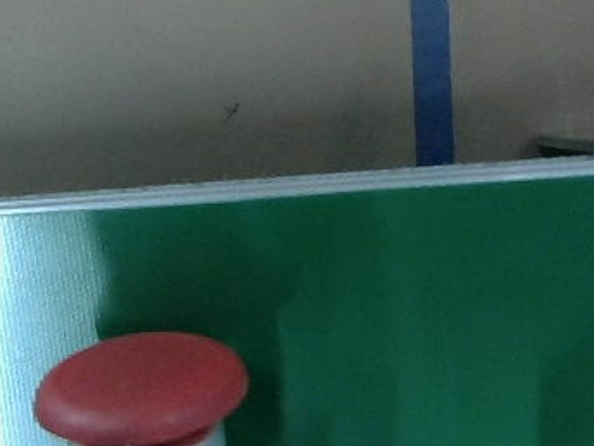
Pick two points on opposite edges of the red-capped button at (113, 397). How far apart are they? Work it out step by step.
Actual size ≈ 3.9 cm
Edges: (34, 404), (246, 386)
Size in the image = √((246 − 34)² + (404 − 386)²) = 213 px
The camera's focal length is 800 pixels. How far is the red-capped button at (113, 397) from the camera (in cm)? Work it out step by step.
Distance from the camera = focal length × actual size ÷ size in the image = 800 × 3.9 ÷ 213 = 14.6 cm
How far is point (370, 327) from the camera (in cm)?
16.2
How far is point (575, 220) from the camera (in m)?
0.154
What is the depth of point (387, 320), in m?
0.161
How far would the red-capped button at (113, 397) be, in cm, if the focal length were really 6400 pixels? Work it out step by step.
Distance from the camera = focal length × actual size ÷ size in the image = 6400 × 3.9 ÷ 213 = 117.2 cm
